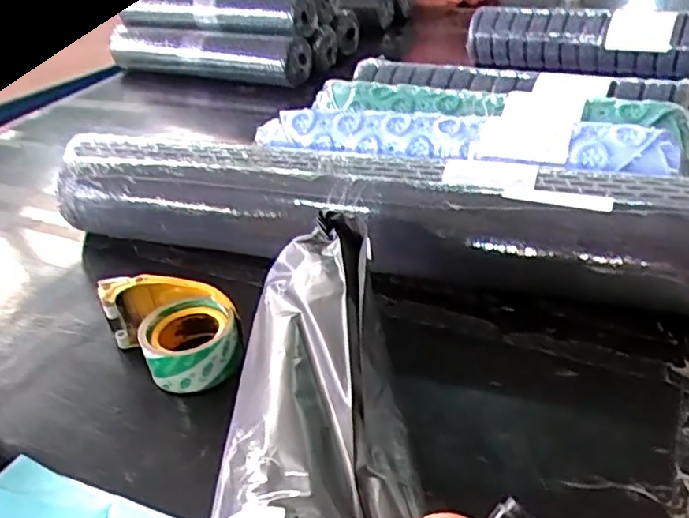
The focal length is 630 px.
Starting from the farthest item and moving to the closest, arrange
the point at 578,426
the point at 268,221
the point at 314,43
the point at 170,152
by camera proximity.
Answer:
the point at 314,43
the point at 170,152
the point at 268,221
the point at 578,426

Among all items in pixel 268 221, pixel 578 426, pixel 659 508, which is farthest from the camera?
pixel 268 221

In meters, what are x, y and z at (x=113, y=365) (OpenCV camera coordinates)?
(-0.229, 0.105, 0.620)

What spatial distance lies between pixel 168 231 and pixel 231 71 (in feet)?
2.19

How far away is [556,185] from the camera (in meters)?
0.67

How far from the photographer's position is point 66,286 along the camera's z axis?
72.4 cm

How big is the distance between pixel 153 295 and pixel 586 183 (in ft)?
1.53

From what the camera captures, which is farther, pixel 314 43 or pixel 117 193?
pixel 314 43

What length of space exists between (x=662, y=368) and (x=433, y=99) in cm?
49.7

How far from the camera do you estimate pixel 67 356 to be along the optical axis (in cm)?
63.0

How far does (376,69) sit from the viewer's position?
105.6cm

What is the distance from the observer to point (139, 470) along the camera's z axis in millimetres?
505

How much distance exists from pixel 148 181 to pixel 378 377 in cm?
43.7

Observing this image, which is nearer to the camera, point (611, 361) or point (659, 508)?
point (659, 508)

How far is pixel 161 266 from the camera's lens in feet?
2.45

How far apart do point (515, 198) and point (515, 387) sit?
0.19m

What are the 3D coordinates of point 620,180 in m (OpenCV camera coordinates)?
(0.289, -0.082, 0.656)

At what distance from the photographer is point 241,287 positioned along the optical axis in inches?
26.57

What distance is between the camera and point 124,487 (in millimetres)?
491

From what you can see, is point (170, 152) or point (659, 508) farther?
point (170, 152)

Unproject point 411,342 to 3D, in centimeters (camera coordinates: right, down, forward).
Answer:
(6.3, 7.8, 58.5)

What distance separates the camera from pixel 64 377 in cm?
60.7

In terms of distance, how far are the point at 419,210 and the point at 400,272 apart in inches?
2.93
